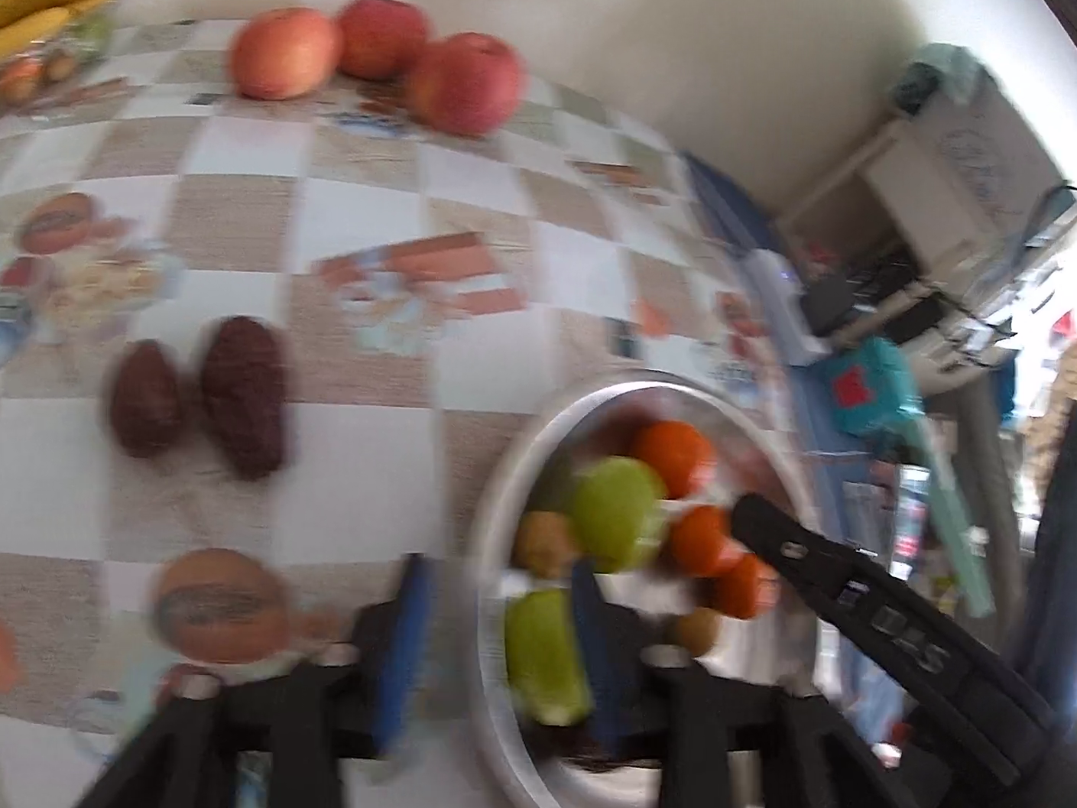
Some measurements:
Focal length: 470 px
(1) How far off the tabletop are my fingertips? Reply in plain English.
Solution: The fingertips are 4.7 cm off the tabletop.
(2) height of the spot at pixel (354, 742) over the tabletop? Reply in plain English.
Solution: Relative to the tabletop, the height of the spot at pixel (354, 742) is 8.7 cm.
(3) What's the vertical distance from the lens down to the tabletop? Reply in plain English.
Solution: The lens's height over the tabletop is 16.9 cm.
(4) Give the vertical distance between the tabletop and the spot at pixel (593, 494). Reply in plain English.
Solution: Measured up from the tabletop, the spot at pixel (593, 494) is at 2.5 cm.
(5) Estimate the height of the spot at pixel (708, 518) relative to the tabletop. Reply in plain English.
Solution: Relative to the tabletop, the height of the spot at pixel (708, 518) is 2.7 cm.
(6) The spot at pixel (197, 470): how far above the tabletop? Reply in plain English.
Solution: Relative to the tabletop, the height of the spot at pixel (197, 470) is 0.0 cm.
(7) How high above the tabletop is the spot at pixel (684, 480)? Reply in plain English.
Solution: Relative to the tabletop, the height of the spot at pixel (684, 480) is 2.5 cm.
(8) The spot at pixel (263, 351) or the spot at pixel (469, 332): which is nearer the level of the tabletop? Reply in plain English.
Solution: The one that's lower is the spot at pixel (469, 332).
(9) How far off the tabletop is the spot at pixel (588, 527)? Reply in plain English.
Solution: Relative to the tabletop, the height of the spot at pixel (588, 527) is 2.4 cm.
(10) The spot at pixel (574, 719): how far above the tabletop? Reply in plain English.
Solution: Measured up from the tabletop, the spot at pixel (574, 719) is at 2.4 cm.
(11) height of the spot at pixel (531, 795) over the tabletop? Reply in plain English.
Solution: The spot at pixel (531, 795) is 3.7 cm above the tabletop.
